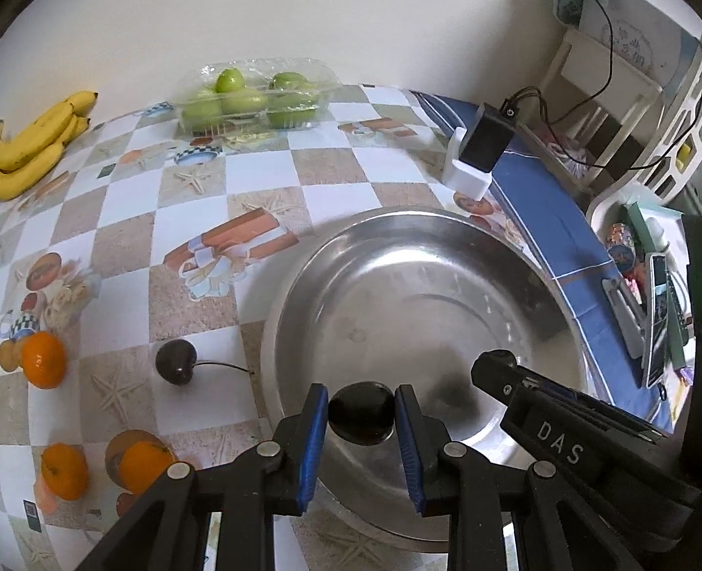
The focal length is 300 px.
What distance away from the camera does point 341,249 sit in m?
0.200

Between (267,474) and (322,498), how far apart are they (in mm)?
69

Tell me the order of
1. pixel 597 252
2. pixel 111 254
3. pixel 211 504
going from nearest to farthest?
pixel 211 504
pixel 111 254
pixel 597 252

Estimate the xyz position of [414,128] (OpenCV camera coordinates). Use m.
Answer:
(0.084, -0.213, 0.360)

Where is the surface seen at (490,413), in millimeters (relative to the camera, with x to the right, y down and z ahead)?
(99, 89, 182)

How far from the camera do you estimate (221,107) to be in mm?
253

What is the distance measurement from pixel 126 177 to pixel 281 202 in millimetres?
179

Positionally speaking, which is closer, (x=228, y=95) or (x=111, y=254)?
(x=111, y=254)

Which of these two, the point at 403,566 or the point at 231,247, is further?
the point at 231,247

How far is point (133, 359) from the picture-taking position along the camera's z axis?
157mm

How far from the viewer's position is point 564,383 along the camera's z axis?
18.3 cm

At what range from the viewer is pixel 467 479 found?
0.193 feet

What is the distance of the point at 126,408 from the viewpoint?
0.140 metres

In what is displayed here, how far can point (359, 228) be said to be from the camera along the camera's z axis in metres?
0.204

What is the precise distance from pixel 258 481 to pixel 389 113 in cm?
43.3

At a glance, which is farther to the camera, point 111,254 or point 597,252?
point 597,252

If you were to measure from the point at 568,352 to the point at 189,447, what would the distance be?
278mm

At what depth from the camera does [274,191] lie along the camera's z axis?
0.249 meters

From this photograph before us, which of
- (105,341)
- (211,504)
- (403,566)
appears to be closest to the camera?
(211,504)

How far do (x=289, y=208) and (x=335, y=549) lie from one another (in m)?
0.247

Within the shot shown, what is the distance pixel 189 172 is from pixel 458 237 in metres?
0.252

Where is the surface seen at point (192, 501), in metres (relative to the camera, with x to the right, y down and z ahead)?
(-0.041, 0.053, 0.053)

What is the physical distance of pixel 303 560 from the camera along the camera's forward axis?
11.5 cm
